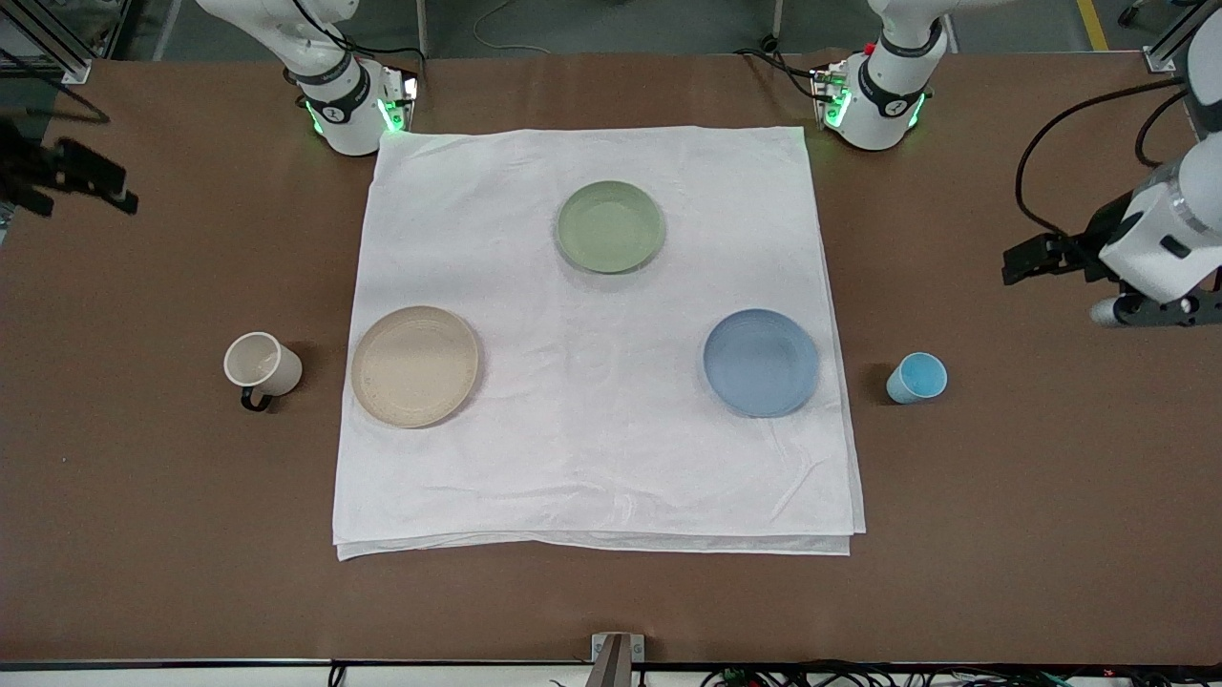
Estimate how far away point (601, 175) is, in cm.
124.3
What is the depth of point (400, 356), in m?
1.126
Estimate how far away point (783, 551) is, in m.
1.008
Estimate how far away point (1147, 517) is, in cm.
101.1
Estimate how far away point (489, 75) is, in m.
1.363
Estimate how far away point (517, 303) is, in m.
1.158
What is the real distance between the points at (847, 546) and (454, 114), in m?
1.124
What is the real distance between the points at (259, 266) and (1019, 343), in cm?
141.7
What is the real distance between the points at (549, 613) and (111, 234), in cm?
112.2
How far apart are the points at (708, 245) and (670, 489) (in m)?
0.467
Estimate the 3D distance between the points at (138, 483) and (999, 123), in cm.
176.1
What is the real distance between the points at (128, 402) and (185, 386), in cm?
10.0
